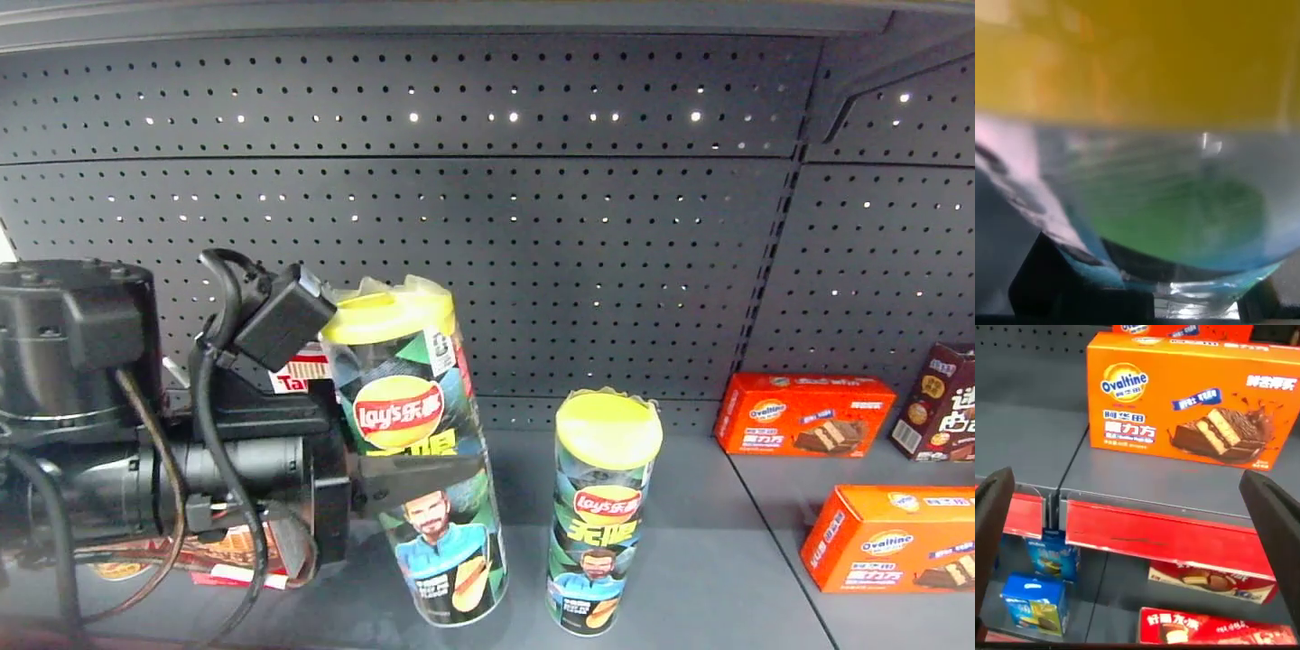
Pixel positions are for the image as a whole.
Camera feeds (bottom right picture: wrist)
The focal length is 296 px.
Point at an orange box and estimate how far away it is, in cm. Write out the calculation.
Position in the image: (1200, 398)
Edges: (1087, 394), (1299, 409)
Span in the image = sqrt((1299 - 1087)^2 + (409 - 394)^2) = 213 px
Physical span: about 17.3 cm
Depth = focal length * physical span / span in the image = 296 * 17.3 / 213 = 24.0 cm
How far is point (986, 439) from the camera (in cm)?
31.3
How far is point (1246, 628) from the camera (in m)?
0.457
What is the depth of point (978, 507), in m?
0.097
